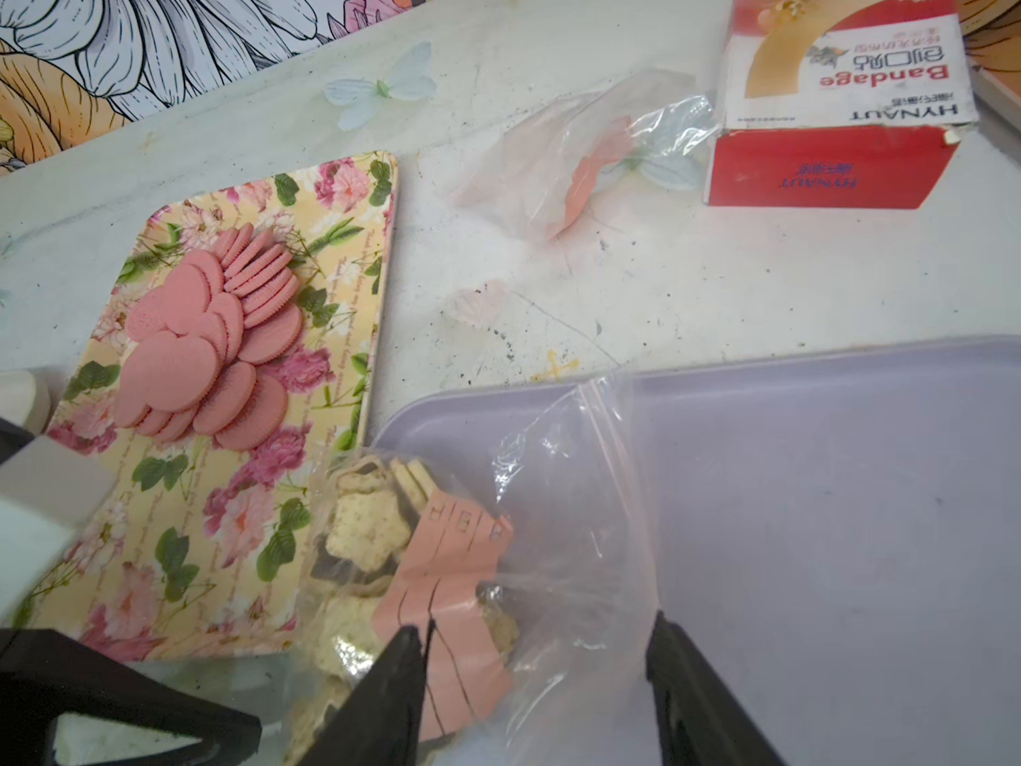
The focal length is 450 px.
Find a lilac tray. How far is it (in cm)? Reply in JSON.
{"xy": [934, 508], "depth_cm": 17.2}
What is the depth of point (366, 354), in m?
0.263
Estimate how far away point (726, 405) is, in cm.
20.6
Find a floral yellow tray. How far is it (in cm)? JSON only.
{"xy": [175, 578], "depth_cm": 22.5}
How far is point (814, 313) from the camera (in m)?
0.219
